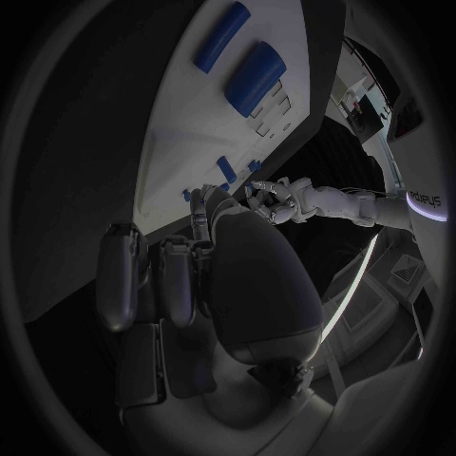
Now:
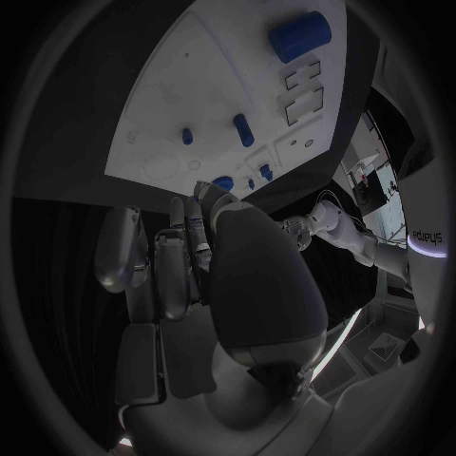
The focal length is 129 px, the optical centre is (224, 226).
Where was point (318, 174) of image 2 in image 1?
[305, 133]
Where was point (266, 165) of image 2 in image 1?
[252, 161]
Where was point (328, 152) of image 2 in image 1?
[308, 117]
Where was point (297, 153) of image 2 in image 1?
[278, 137]
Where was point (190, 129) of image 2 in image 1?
[187, 189]
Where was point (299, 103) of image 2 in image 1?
[268, 118]
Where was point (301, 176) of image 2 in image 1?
[288, 143]
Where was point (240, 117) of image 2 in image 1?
[221, 159]
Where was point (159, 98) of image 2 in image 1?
[160, 191]
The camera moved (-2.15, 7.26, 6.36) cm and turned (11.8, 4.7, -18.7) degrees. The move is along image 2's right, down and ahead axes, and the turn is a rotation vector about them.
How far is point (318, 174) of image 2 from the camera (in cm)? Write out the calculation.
Match in image 1: (305, 133)
Lens distortion: too large to triangulate
Depth ≈ 43.7 cm
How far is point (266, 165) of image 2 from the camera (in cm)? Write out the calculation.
Match in image 1: (252, 161)
Lens distortion: too large to triangulate
Depth ≈ 28.3 cm
